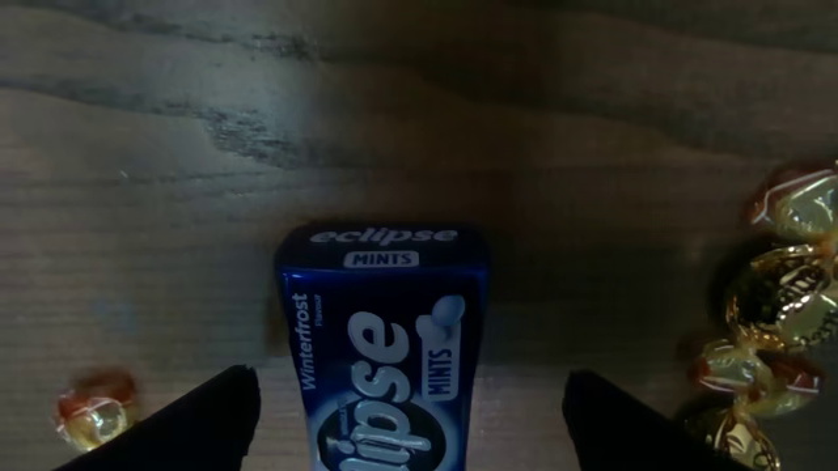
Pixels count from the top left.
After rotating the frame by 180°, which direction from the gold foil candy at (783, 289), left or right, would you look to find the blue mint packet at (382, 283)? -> right
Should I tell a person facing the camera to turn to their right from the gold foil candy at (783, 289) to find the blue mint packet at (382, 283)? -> yes
